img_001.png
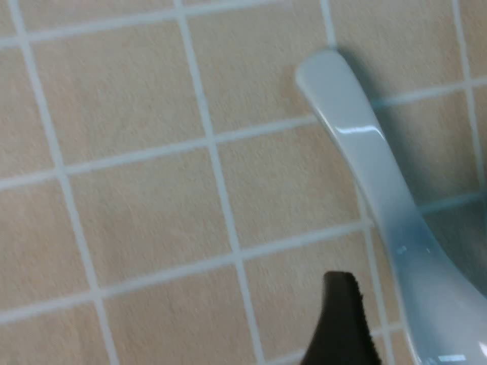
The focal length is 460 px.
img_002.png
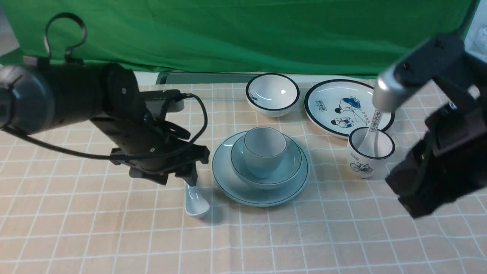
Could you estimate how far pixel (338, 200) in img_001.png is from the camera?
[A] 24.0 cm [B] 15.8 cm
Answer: B
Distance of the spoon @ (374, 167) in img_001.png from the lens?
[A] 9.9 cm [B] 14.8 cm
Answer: B
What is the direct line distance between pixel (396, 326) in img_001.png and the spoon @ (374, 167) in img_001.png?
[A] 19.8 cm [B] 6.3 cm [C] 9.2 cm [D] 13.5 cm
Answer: B
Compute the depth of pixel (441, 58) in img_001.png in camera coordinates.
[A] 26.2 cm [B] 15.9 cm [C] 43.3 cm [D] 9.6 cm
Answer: B
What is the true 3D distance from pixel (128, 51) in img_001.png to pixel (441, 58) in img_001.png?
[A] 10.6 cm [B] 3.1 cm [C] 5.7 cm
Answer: A
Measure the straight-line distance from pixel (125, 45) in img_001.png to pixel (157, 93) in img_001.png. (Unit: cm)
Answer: 1.7 cm
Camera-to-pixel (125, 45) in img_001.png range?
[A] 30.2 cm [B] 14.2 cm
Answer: B
